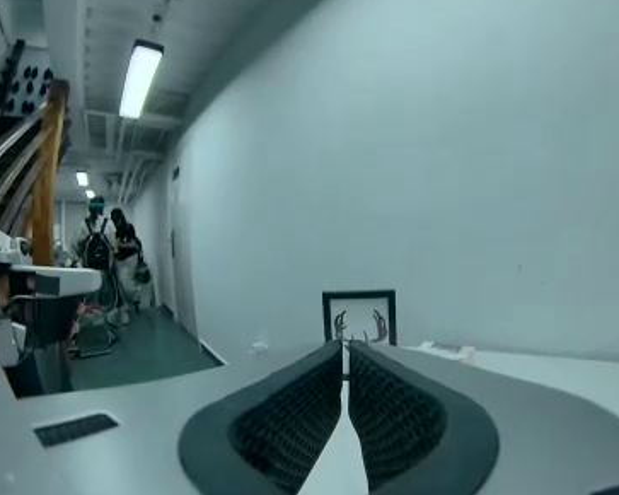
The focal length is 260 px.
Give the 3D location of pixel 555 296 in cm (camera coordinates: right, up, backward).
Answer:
(55.3, -12.9, -43.3)

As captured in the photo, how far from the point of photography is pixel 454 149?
586mm

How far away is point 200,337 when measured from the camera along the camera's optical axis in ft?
7.911

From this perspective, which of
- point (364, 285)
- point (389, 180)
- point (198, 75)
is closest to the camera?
point (389, 180)

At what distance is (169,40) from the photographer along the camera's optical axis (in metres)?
1.593

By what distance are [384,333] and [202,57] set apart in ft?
8.354

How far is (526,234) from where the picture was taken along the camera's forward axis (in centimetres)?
47.5

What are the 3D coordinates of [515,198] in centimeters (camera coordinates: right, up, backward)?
(48.5, 10.7, -48.4)

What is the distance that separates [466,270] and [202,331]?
7.749ft

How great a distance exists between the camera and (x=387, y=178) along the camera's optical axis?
75.7cm

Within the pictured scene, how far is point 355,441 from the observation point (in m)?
0.364

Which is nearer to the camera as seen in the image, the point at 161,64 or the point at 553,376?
the point at 553,376

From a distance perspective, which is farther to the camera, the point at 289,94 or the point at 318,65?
the point at 289,94

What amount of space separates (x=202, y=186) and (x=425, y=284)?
195.9 centimetres

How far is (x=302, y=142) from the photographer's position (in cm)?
106.6

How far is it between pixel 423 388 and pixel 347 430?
1.363ft

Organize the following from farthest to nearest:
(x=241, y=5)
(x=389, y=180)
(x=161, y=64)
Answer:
(x=161, y=64), (x=241, y=5), (x=389, y=180)

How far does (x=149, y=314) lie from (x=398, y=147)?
12.537 feet

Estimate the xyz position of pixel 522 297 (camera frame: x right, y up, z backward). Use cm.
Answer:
(50.2, -13.5, -49.1)

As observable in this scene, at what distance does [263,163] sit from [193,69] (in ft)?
5.424

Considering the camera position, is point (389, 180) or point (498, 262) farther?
point (389, 180)

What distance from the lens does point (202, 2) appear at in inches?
49.46

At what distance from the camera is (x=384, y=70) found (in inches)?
28.38
